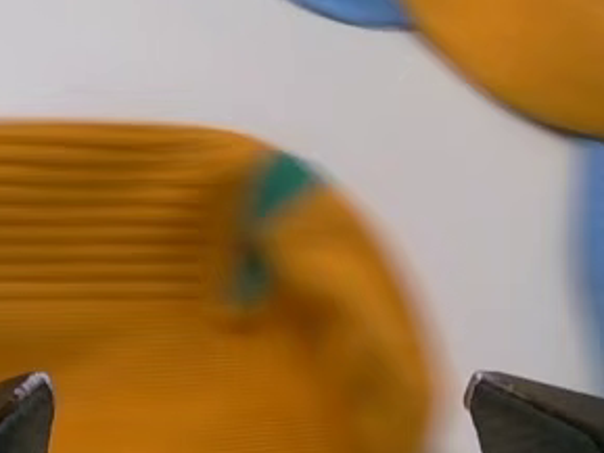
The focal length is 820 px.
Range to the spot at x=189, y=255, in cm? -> around 15.5 centimeters
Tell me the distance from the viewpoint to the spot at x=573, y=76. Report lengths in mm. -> around 222 millimeters
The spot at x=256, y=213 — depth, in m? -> around 0.157 meters
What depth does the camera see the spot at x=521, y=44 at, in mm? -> around 231 millimeters
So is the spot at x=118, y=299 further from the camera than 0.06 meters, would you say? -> yes
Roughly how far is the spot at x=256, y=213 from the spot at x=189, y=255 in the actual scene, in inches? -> around 0.6 inches
